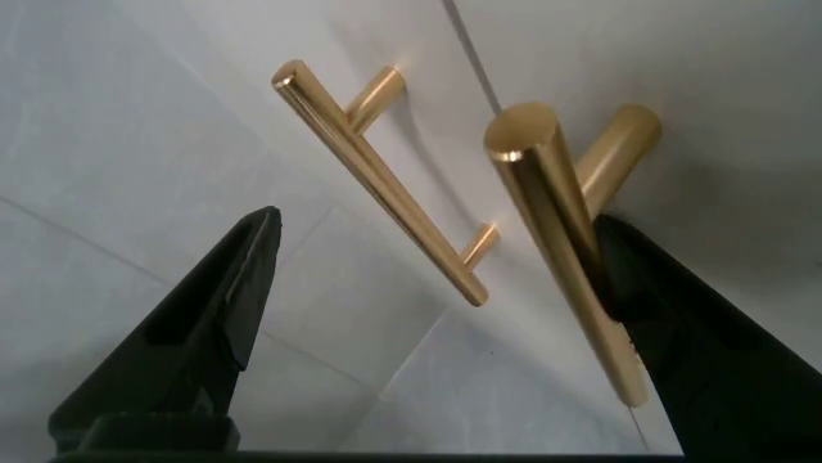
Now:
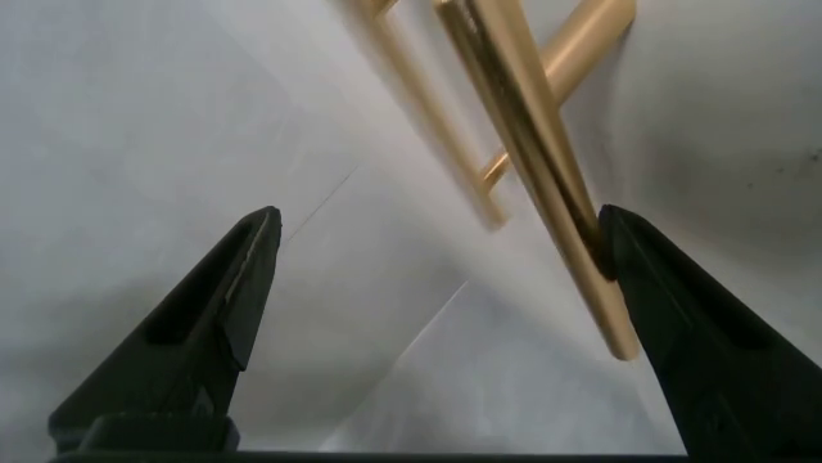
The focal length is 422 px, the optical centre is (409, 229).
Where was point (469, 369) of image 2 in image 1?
[453, 398]
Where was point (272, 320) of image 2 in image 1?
[253, 366]
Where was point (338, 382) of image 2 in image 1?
[323, 422]
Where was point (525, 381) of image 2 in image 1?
[509, 406]
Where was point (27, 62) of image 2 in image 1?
out of view
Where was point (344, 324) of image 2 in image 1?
[326, 363]
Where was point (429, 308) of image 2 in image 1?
[410, 339]
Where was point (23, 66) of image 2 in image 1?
out of view
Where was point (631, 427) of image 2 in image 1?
[612, 444]
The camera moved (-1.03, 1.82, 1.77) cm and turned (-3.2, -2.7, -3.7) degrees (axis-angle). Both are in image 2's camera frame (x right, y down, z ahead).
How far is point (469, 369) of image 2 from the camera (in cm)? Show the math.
In image 1: (453, 398)
Lens distortion: small
Without the rotation = (453, 398) rotated by (3.2, 2.7, 3.7) degrees = (462, 375)
Shift in x = 462 - 469 = -7 px, too small to triangulate
Depth by eye ≈ 79.3 cm
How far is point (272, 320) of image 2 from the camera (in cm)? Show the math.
In image 1: (253, 366)
Lens distortion: small
Without the rotation = (253, 366) rotated by (3.2, 2.7, 3.7) degrees = (270, 329)
Shift in y = 329 - 320 = 9 px, too small to triangulate
Depth by eye ≈ 65.5 cm
